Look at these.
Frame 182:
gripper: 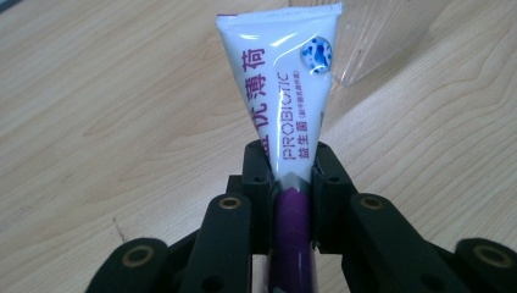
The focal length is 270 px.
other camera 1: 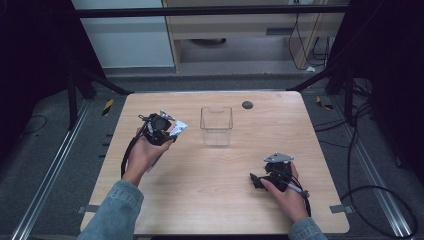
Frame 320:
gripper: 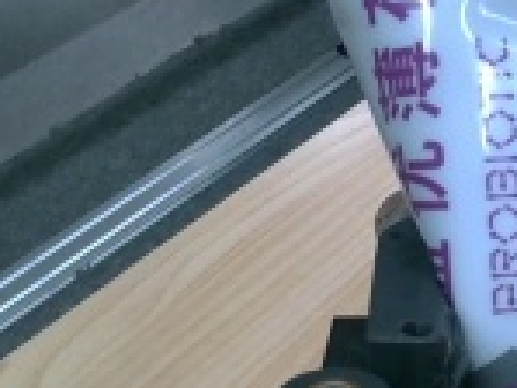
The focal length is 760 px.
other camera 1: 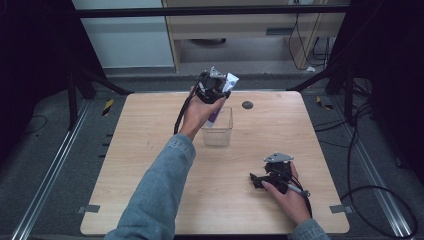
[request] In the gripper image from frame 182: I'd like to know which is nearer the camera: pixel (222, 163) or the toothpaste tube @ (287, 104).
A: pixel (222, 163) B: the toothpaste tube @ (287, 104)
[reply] B
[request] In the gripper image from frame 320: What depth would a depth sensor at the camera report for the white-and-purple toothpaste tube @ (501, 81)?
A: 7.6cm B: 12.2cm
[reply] A
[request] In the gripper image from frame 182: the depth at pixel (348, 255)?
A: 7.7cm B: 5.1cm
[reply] A
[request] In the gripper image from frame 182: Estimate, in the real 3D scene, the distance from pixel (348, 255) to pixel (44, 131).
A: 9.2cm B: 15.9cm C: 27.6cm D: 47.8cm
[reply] C
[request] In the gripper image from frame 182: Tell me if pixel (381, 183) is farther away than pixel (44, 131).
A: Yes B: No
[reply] B
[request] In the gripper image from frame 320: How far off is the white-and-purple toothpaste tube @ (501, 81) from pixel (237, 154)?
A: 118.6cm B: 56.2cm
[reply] A
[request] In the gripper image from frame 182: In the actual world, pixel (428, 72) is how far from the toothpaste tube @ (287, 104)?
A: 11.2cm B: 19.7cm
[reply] B
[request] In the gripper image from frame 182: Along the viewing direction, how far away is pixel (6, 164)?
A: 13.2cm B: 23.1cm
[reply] B
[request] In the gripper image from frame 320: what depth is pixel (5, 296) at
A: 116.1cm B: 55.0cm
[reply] A
